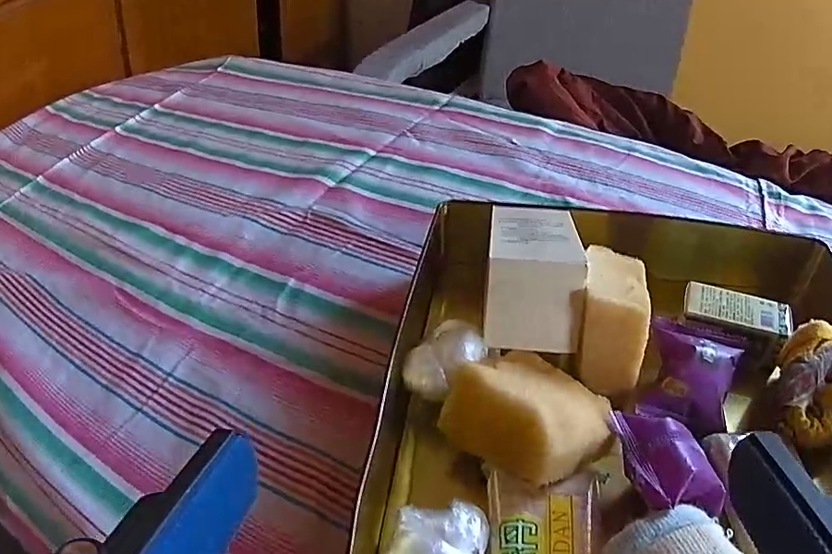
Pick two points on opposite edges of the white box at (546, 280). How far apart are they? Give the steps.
Real size ≈ 4.9 cm
Endpoints: (486, 276), (585, 283)
Size in pixels = sqrt((585 - 486)^2 + (283 - 276)^2) = 99 px
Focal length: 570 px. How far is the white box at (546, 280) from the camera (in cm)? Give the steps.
Distance = focal length * real size / size in pixels = 570 * 4.9 / 99 = 28.2 cm
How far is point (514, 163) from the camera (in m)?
0.507
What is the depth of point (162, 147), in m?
0.508
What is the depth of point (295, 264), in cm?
38.3
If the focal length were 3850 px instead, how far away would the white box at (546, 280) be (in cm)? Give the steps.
Distance = focal length * real size / size in pixels = 3850 * 4.9 / 99 = 190.6 cm
